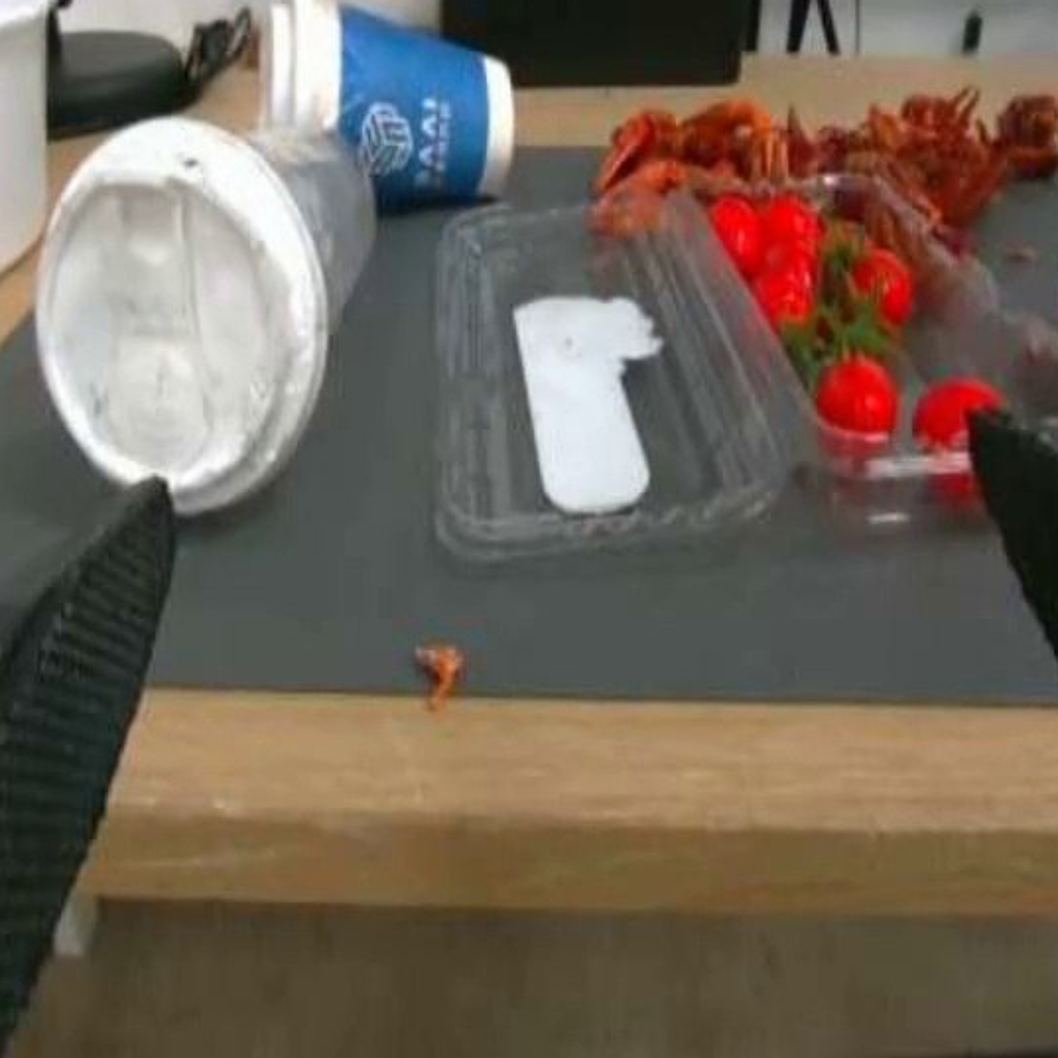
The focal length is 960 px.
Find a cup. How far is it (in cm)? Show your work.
Pixel: (207, 251)
Edges: (44, 248), (327, 348)
Apparent span = sqrt((327 - 44)^2 + (348 - 248)^2) = 300 px
Physical span: about 8.4 cm
Distance from the camera = focal length * physical span / apparent span = 960 * 8.4 / 300 = 26.9 cm
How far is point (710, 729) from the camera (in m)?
0.24
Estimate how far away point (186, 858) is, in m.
0.22
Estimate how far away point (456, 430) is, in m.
0.33
